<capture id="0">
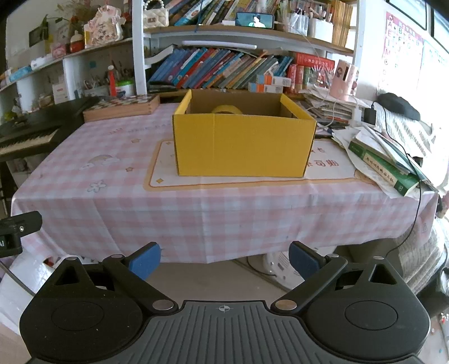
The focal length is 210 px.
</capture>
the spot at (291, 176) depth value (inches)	15
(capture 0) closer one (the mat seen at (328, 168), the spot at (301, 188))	spot at (301, 188)
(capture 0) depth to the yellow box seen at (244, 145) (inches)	14
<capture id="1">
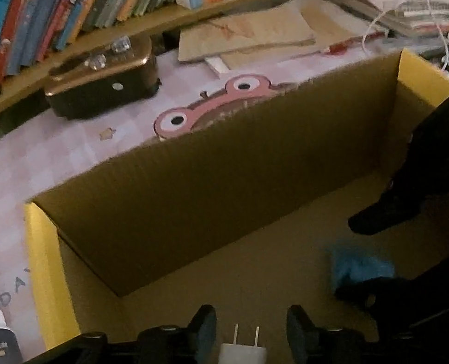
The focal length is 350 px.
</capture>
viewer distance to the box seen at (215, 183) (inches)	8
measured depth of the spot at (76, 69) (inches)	15
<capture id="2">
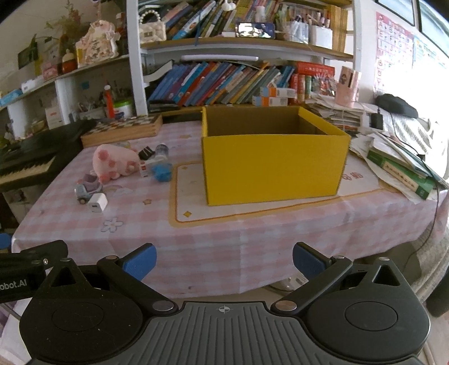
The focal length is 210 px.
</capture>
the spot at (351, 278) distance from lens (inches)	3
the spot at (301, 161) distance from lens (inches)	12
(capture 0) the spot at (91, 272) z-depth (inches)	3
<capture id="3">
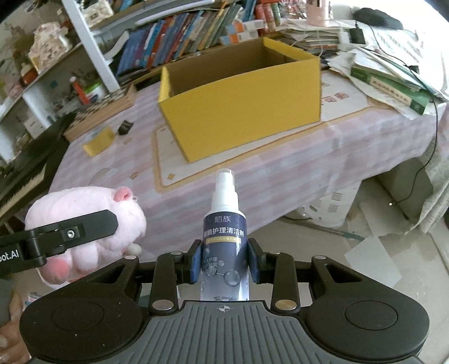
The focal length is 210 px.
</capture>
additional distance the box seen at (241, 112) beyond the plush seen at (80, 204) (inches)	6
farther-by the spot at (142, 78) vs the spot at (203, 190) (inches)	14
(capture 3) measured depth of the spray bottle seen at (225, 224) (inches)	5
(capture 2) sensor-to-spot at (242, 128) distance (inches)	19
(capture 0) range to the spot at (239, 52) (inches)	30
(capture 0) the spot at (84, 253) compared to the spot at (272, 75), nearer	spot at (84, 253)
